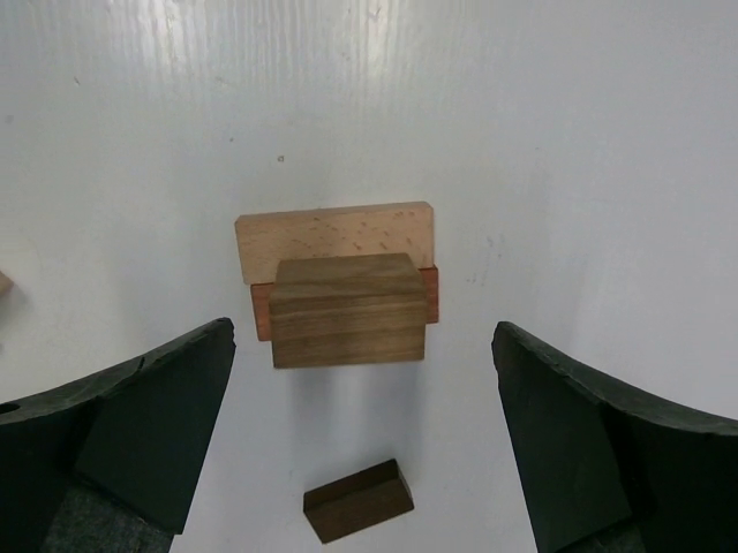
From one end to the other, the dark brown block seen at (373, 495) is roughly 6 centimeters.
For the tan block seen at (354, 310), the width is 6 centimeters.
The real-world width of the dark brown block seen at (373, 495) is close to 3 centimeters.
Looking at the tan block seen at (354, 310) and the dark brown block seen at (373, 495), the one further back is the dark brown block.
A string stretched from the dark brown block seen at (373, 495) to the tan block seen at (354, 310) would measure 15 centimeters.
